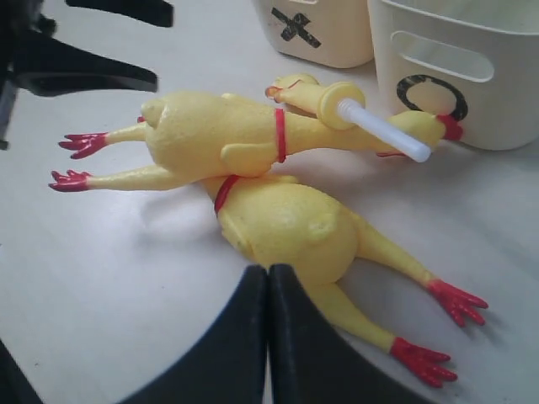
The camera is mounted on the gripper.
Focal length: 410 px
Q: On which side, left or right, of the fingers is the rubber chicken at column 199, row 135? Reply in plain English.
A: Left for the rubber chicken at column 199, row 135.
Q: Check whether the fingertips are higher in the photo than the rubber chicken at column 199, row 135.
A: No.
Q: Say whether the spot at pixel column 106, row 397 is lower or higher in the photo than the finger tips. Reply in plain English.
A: The spot at pixel column 106, row 397 is lower in the photo.
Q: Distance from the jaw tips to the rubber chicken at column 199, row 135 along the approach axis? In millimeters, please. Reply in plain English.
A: 229 mm or so.
